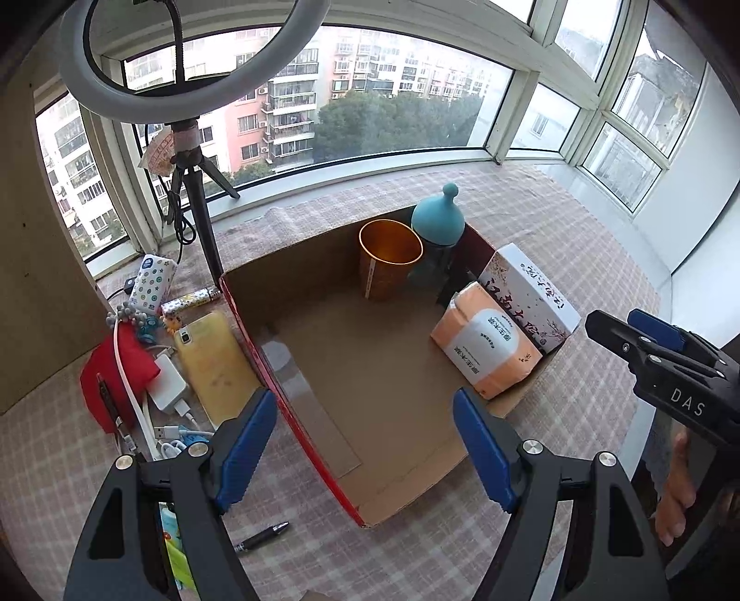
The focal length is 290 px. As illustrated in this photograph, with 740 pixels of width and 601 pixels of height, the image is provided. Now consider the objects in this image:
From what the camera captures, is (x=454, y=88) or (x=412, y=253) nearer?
(x=412, y=253)

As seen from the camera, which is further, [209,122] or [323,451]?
[209,122]

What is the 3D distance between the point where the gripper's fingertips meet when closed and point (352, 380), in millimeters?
175

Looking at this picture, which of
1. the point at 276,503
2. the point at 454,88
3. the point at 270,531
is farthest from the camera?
the point at 454,88

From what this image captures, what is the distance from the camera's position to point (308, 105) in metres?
0.371

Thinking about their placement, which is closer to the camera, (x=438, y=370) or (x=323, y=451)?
(x=323, y=451)

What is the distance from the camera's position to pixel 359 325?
0.339m

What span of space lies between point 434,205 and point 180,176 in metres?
0.302

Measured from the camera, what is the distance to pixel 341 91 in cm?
37.6

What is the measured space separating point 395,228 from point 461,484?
302mm

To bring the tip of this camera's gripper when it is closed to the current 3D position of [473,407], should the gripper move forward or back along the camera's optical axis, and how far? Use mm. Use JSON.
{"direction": "back", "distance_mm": 39}

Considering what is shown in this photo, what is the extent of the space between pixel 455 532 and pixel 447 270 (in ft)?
1.046

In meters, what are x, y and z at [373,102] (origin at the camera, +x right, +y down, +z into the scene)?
(0.016, -0.396, 0.427)

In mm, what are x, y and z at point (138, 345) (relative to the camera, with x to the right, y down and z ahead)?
(-255, 36, 243)

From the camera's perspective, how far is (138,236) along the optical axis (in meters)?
0.304

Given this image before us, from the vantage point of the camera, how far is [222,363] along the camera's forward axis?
278 millimetres

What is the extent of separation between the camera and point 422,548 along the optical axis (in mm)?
210

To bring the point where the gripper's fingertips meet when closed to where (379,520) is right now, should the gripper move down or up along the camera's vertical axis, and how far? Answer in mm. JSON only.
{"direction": "down", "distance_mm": 107}

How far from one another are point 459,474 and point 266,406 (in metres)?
0.251

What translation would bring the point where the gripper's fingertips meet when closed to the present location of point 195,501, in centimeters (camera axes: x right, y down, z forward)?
(-4.2, 1.2, -8.0)

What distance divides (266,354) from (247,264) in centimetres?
10.4

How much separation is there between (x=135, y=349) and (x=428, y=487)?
0.313 meters

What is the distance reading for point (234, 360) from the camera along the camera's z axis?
28.3cm

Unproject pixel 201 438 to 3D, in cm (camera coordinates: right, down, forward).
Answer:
(-16.1, 12.4, 22.7)

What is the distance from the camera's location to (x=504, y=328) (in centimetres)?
25.8

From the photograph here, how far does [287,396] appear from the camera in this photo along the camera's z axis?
0.280 meters

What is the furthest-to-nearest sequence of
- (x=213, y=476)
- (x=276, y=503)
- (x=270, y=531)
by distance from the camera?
(x=276, y=503)
(x=270, y=531)
(x=213, y=476)
